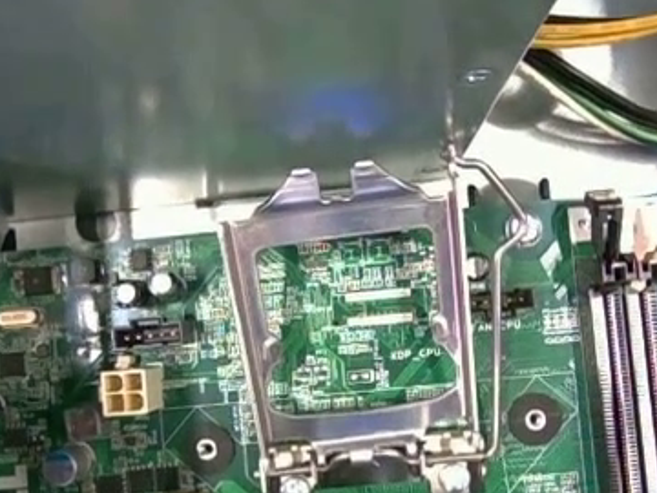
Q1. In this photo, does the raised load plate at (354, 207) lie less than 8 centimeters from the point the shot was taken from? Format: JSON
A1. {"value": false}

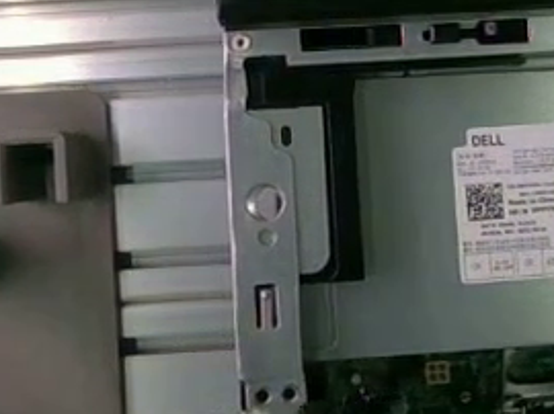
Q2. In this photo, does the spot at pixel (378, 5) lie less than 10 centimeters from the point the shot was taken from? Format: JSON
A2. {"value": false}

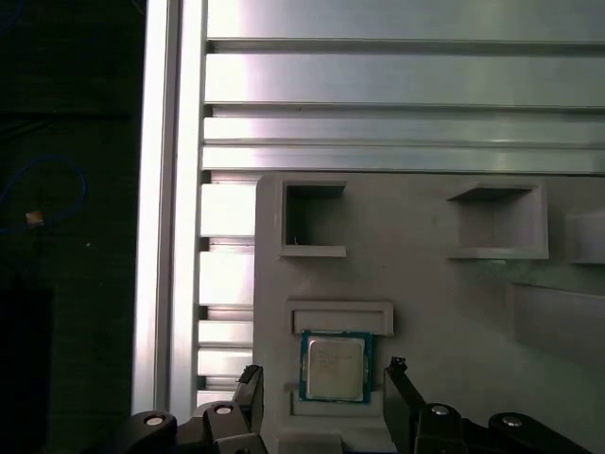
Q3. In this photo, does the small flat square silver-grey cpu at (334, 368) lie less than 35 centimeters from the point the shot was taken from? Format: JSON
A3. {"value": true}

